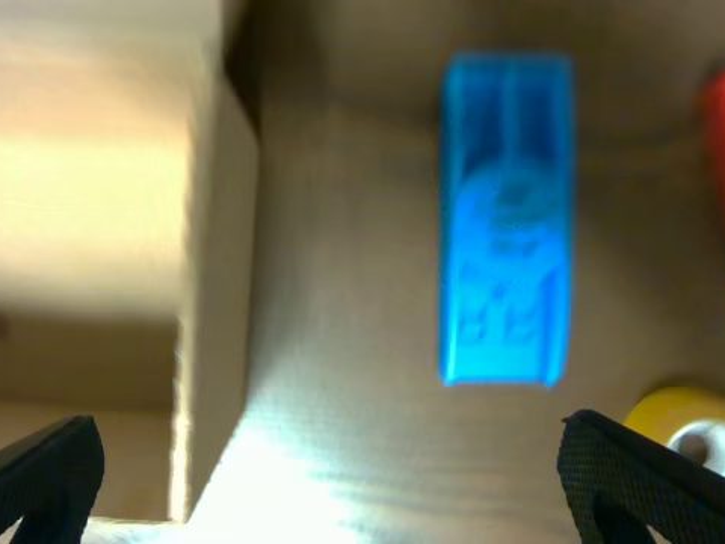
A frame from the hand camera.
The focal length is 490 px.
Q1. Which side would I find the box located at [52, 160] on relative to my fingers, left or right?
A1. left

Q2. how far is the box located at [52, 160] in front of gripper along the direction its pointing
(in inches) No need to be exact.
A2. 6

